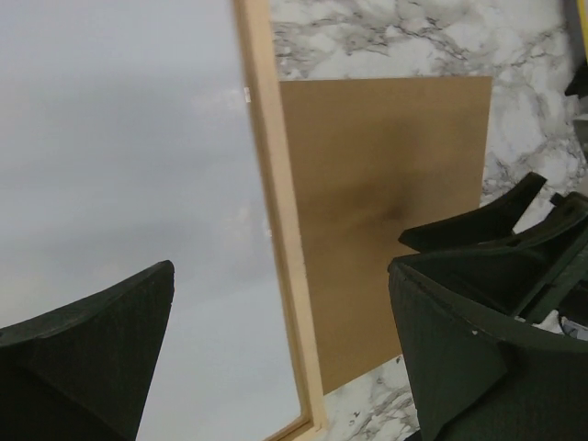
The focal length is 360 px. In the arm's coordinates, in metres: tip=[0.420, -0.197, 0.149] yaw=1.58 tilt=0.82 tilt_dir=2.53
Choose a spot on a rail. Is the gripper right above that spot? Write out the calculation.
Rail: at (280, 276)
Going straight down, the gripper lands at: (189, 215)
Offset right in the image ≈ 0.074 m
Offset up in the image ≈ -0.062 m
Image right, in the arm's axes = (cos(yaw), sin(yaw)) = (cos(1.58), sin(1.58)) = (-0.009, 1.000)
Image up, in the arm's axes = (-sin(yaw), cos(yaw)) = (-1.000, -0.009)
Move = offset right × image right + offset up × image up = 0.074 × (-0.009, 1.000) + (-0.062) × (-1.000, -0.009) = (0.061, 0.075) m
Target = tip + move = (0.420, -0.197) + (0.061, 0.075) = (0.481, -0.122) m
Distance to move = √(0.061² + 0.075²) = 0.097 m
Lined up (within 0.02 m)? 0.097 ≥ 0.02, so no
